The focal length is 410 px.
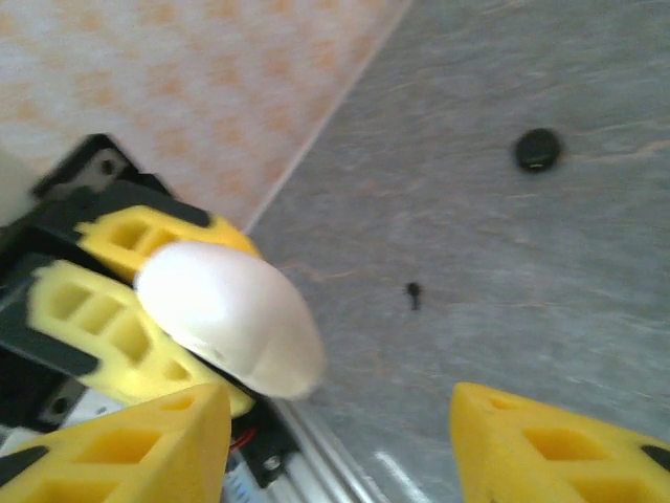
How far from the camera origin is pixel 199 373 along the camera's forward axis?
3.87 inches

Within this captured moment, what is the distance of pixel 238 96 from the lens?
680 mm

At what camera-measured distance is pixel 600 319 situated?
353mm

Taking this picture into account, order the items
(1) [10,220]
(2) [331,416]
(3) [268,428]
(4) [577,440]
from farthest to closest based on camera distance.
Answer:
(3) [268,428] > (2) [331,416] > (1) [10,220] > (4) [577,440]

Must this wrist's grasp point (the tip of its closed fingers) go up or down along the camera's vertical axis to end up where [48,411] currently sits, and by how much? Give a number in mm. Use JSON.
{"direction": "down", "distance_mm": 21}

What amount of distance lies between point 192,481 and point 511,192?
0.447 metres

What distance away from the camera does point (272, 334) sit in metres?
0.090

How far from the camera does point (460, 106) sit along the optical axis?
0.541m

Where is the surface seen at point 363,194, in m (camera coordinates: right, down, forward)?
(0.035, -0.076, 0.578)

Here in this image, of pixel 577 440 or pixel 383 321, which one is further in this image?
pixel 383 321

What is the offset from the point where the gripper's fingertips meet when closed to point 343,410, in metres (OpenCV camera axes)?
(0.005, 0.148, 0.369)

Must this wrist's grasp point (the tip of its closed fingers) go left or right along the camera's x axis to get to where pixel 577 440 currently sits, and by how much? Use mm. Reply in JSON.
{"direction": "right", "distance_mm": 40}

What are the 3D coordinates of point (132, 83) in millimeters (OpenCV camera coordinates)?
(-297, -236, 583)

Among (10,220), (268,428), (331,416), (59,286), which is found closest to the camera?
(59,286)

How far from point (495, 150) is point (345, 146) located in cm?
24.2

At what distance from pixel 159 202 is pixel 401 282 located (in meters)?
0.381

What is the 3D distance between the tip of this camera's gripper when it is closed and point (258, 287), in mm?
32

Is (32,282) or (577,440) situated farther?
(32,282)

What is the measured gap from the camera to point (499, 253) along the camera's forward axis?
42.9 cm

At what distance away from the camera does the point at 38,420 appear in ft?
0.450

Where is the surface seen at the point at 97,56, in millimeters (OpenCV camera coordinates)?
(-325, -258, 545)

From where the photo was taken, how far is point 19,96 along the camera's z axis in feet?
1.690

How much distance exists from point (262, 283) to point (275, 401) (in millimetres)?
473

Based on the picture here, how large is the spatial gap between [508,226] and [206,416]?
1.367ft

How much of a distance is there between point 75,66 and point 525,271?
0.609m

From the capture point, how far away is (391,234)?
1.714 ft

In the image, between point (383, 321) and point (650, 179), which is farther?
point (383, 321)
